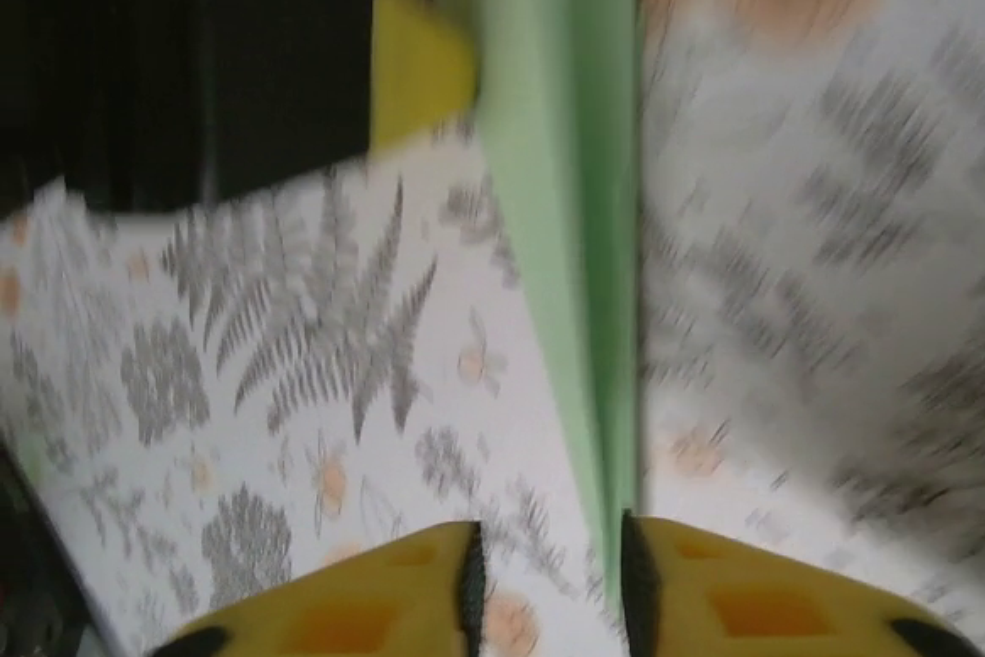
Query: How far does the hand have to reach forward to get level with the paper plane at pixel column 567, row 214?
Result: 80 mm ahead.
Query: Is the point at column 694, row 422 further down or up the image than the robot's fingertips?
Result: In the image, the point at column 694, row 422 appears further up.
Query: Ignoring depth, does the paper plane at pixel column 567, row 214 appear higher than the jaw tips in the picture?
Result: Yes.
